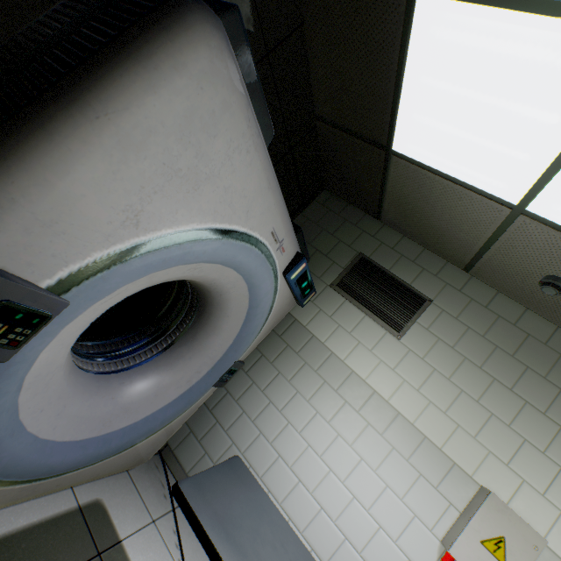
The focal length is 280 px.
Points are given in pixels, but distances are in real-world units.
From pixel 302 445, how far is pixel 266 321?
121 cm

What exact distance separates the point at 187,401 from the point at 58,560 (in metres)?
0.94

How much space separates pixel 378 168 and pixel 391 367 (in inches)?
71.2

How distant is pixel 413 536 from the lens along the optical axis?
6.85ft

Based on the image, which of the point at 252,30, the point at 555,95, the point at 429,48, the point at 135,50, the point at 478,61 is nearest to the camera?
the point at 135,50

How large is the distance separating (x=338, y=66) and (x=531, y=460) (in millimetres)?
3247

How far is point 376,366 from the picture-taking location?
2594 millimetres

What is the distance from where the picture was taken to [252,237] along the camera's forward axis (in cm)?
142

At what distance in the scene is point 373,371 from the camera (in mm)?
2584

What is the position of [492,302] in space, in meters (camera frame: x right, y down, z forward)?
(1.95, 0.21, 2.58)

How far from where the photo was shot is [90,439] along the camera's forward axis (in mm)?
1552

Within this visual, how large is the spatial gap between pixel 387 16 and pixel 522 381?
279 centimetres

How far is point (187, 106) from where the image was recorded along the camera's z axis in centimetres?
85

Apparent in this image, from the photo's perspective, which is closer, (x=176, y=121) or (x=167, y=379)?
(x=176, y=121)

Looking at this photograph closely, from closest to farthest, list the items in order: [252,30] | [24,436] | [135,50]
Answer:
[135,50] < [24,436] < [252,30]

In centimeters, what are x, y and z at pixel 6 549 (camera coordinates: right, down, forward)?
(-130, 128, 133)

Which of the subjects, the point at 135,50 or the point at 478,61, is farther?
the point at 478,61

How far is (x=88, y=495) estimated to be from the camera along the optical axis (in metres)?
1.84

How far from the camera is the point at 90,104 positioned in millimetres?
721

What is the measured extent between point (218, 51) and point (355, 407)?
2.61m

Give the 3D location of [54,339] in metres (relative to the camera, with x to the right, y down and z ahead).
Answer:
(-0.83, 0.22, 1.03)

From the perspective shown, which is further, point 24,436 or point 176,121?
point 24,436

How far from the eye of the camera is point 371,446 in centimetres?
236
